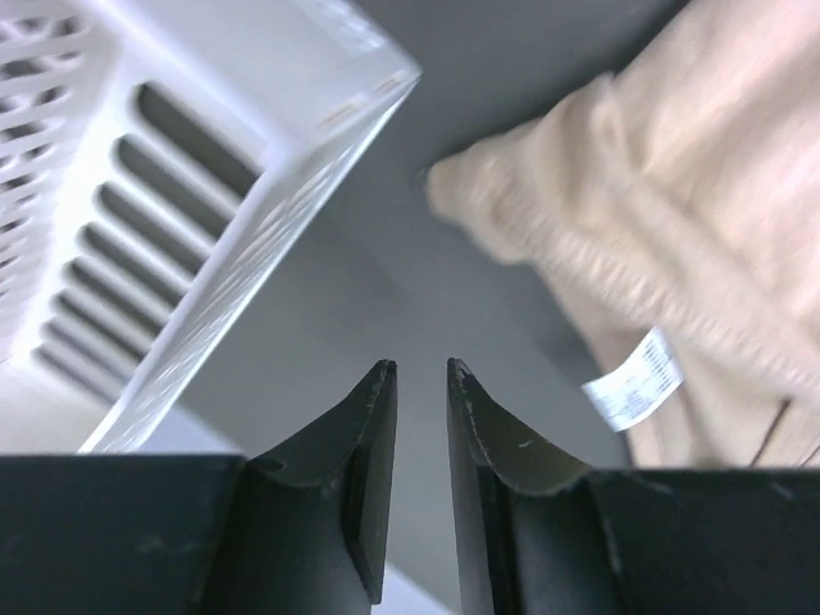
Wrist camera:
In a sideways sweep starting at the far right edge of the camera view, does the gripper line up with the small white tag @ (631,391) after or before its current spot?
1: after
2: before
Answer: 2
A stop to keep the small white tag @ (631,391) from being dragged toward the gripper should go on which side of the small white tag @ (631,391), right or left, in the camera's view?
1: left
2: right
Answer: 1
